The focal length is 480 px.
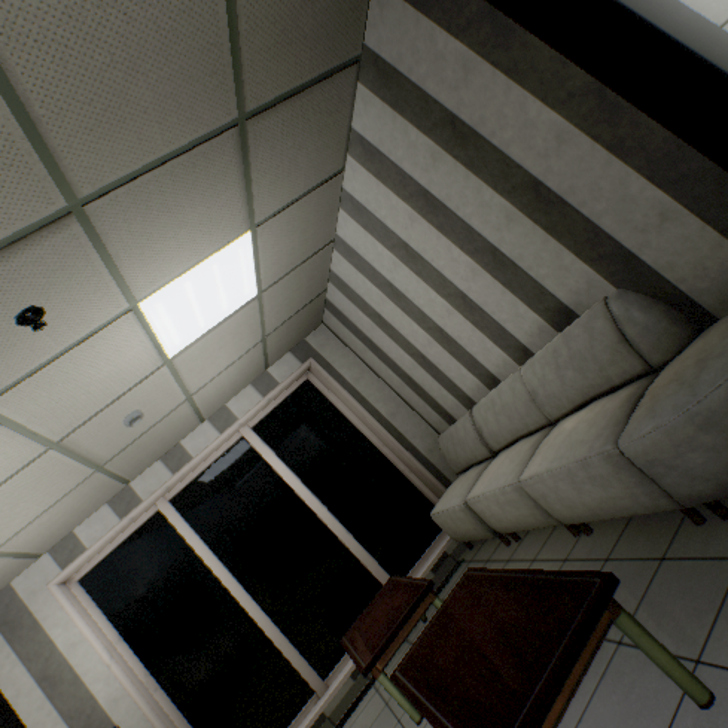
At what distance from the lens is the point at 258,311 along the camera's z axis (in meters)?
4.75

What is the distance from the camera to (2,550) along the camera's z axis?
4439 mm

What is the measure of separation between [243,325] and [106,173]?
251 centimetres

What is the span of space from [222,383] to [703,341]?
4.54 metres

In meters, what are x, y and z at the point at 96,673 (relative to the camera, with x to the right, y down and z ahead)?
(-2.57, 2.96, 4.98)

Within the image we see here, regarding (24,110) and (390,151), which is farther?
(390,151)

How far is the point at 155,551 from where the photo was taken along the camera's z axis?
558 cm

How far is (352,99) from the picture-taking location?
3246mm

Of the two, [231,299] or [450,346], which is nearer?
[231,299]

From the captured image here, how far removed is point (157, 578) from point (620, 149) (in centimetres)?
585

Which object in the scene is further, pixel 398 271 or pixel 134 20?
pixel 398 271

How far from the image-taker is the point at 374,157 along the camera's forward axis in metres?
3.57

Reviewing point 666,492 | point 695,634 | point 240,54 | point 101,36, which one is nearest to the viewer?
point 101,36

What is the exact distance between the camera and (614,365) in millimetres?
2959

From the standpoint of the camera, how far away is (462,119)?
278 centimetres

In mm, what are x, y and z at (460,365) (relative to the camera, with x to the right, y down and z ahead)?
(979, -6, 4740)

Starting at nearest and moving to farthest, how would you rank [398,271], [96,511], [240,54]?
[240,54], [398,271], [96,511]

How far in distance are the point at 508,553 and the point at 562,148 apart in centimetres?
359

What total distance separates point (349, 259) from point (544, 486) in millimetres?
2881

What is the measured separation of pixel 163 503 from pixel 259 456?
117cm

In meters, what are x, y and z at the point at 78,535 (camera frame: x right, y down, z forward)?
(-3.03, 1.79, 5.37)

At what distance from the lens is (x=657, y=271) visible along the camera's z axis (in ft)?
8.36

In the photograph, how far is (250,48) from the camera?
7.56 feet
